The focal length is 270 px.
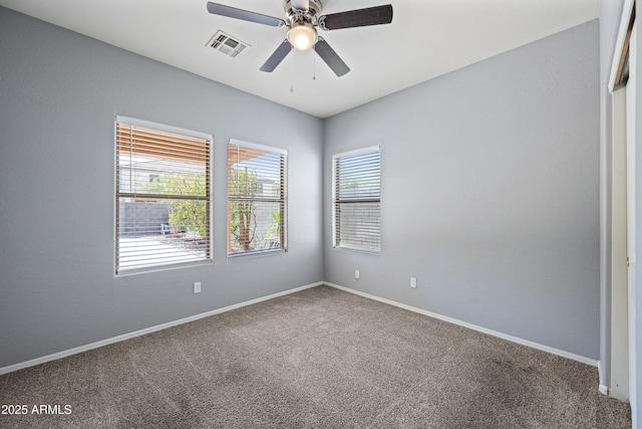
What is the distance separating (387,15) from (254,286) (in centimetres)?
328

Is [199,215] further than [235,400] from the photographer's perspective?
Yes

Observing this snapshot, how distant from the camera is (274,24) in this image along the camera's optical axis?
1897mm

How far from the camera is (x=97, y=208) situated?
2514 mm

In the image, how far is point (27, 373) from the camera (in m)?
2.10

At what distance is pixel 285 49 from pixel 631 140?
233cm

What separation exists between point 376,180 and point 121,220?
3.09 metres

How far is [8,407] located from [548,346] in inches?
163

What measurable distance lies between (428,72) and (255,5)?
1996 millimetres

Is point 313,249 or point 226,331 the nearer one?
point 226,331

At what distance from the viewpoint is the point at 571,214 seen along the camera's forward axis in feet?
7.57

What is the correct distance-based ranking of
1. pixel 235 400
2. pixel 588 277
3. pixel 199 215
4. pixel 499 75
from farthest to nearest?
pixel 199 215
pixel 499 75
pixel 588 277
pixel 235 400

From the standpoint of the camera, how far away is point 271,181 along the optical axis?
395 cm

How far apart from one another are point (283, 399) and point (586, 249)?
8.79ft

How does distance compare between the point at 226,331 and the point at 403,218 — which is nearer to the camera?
the point at 226,331

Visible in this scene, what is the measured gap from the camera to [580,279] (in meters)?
2.27

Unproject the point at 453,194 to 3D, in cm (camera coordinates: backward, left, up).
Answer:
(-304, -150, 23)

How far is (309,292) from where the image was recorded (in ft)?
13.6

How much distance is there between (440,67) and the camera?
2955mm

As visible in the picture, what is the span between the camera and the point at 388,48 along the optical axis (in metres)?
2.60

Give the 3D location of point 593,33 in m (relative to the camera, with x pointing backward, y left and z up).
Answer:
(-2.21, -2.23, 1.48)

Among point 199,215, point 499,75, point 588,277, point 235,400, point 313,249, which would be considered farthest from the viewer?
point 313,249

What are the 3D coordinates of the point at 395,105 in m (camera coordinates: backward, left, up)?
(-3.57, -0.99, 1.44)
